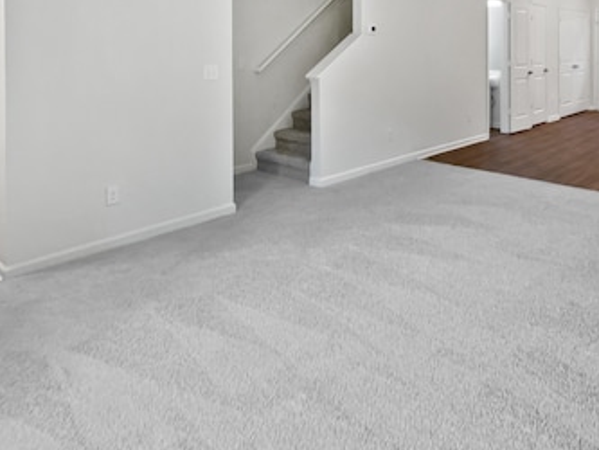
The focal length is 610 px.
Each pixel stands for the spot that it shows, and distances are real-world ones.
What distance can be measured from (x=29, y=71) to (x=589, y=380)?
3496 millimetres

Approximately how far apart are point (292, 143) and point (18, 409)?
4390 mm

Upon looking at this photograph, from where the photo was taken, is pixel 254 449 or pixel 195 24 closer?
pixel 254 449

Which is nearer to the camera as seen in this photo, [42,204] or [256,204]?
[42,204]

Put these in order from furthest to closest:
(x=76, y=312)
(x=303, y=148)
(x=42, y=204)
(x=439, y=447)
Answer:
(x=303, y=148)
(x=42, y=204)
(x=76, y=312)
(x=439, y=447)

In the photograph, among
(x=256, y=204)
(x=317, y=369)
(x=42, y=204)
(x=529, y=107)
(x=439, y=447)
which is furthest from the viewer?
(x=529, y=107)

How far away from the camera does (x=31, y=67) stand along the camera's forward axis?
3.88 meters

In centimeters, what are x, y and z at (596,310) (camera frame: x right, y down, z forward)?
(150, 44, 291)

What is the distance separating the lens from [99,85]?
4190 mm

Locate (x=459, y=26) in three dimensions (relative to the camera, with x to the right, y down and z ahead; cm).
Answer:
(197, -245, 714)

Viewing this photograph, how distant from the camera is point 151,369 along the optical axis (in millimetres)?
2724

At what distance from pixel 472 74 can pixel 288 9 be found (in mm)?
2529

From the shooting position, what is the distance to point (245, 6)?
616 cm

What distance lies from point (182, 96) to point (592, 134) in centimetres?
623

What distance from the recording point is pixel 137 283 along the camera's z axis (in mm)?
3744

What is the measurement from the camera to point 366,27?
5952 millimetres

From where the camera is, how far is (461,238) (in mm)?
4147

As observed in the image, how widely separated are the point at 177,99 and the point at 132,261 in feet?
4.13

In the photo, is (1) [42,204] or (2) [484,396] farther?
(1) [42,204]

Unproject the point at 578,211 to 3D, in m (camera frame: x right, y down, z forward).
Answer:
(2.24, -0.10, 4.61)

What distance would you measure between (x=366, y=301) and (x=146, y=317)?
3.61ft

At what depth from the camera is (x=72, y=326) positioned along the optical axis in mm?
3226

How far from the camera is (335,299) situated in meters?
3.29
